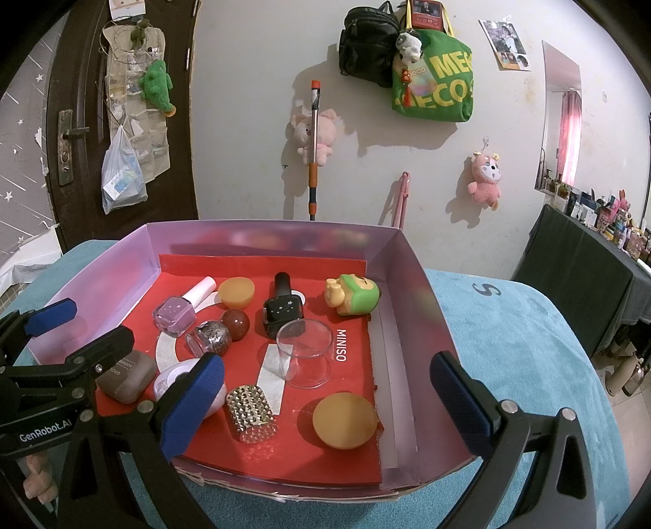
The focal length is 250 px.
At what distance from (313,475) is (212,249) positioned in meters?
0.249

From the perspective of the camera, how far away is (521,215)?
93.7 centimetres

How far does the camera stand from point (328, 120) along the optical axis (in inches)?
33.49

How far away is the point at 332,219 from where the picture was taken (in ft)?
3.774

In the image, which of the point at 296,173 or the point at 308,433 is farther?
the point at 296,173

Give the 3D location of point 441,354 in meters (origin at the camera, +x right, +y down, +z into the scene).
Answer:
(0.049, 0.031, 0.096)

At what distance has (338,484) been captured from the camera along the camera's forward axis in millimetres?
107

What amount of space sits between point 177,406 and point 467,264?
1341mm

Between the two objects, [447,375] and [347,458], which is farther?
[347,458]

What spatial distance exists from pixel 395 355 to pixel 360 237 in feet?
0.405

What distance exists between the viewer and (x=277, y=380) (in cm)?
17.0

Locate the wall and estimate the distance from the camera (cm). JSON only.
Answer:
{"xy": [252, 73], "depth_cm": 79.4}

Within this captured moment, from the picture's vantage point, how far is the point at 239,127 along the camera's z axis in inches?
37.60

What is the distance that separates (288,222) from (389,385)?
0.181 m

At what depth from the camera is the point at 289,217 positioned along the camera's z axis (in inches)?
46.49

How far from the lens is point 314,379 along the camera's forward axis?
0.165 meters

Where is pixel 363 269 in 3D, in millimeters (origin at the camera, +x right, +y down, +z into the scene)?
(39, -13, 263)

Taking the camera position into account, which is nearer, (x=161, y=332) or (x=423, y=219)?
(x=161, y=332)
